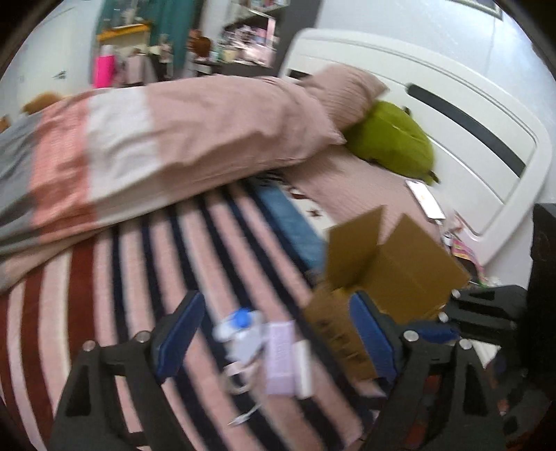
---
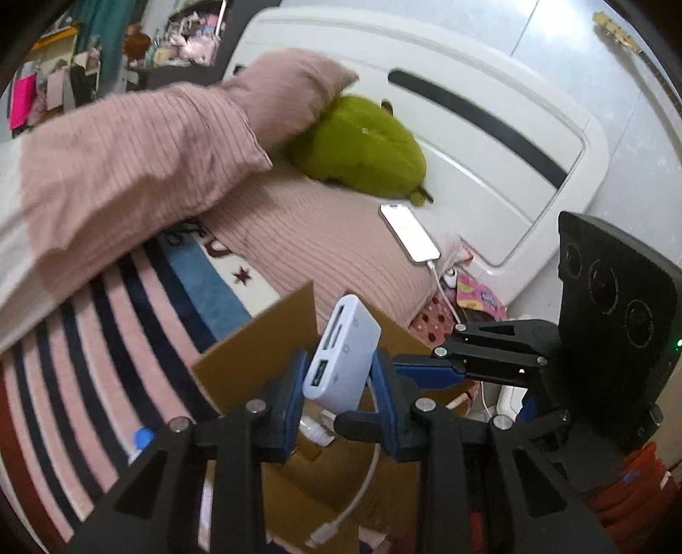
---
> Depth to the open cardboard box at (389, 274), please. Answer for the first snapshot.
319 millimetres
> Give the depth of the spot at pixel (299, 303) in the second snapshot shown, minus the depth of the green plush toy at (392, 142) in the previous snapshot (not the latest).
-298 millimetres
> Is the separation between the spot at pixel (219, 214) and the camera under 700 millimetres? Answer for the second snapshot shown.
yep
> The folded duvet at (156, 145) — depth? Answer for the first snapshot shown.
352 millimetres
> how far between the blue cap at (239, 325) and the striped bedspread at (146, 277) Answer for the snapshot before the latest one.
187 millimetres
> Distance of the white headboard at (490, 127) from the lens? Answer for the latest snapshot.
462 millimetres
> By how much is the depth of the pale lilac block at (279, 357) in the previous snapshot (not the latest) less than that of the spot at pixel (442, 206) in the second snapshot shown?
357 millimetres
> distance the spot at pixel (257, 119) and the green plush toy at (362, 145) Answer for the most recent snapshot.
224 millimetres
